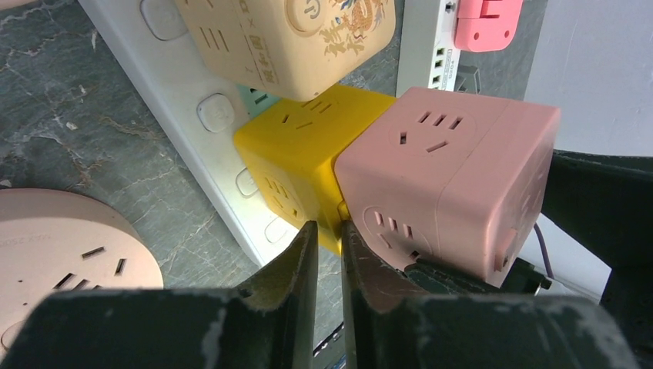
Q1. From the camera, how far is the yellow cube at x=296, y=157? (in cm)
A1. Around 13 cm.

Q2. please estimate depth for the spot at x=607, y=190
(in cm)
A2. Around 13 cm.

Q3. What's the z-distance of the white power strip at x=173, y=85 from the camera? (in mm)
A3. Around 132 mm.

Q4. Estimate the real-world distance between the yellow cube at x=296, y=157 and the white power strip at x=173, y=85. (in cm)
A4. Around 6 cm.

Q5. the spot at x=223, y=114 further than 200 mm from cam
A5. No.

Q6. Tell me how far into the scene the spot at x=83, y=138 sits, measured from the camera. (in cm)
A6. Around 14 cm.

